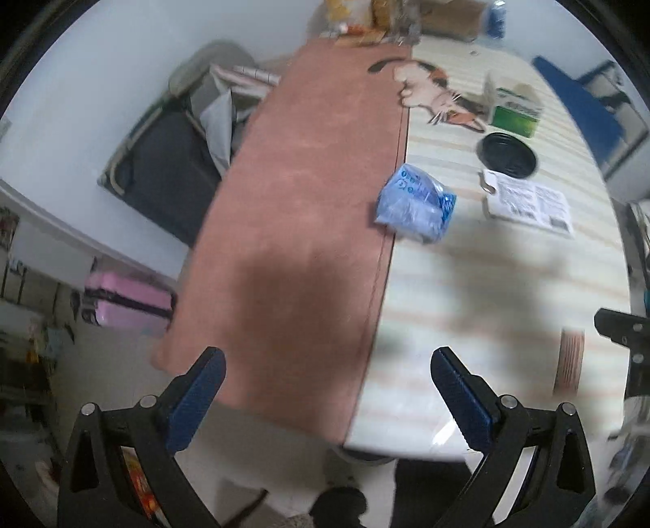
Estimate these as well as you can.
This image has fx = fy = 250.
Determine whether the blue wrapper at column 414, row 206 is located at a distance greater than 5 in from the camera. Answer yes or no. Answer: Yes.
How far would I have to move to get from the blue wrapper at column 414, row 206 to the tabletop at column 468, row 284 in a straight line, in inches? A rough figure will do. Use a full sentence. Answer: The distance of the blue wrapper at column 414, row 206 from the tabletop at column 468, row 284 is about 4 in.
Now find how far the surface at column 539, row 294 is from the surface at column 132, row 152. Report lengths in inches. A rough figure will do. Use a full sentence. Answer: The segment joining the surface at column 132, row 152 and the surface at column 539, row 294 has a length of 43 in.
In the actual world, the surface at column 528, row 246 is how far from the surface at column 219, row 244, in inches? A rough figure will do. Use a full sentence. Answer: Measured point to point, the surface at column 528, row 246 and the surface at column 219, row 244 are 16 in apart.
Work out how far the tabletop at column 468, row 284 is from the camera's viewpoint. Report lengths in inches. A rough figure will do. Use a full sentence. Answer: The distance between the lens and the tabletop at column 468, row 284 is 9 in.
How far from the camera would you say the surface at column 365, row 299 is, in inches? A rough figure will do. Use a full sentence. Answer: Relative to the camera, the surface at column 365, row 299 sits at a depth of 10 in.
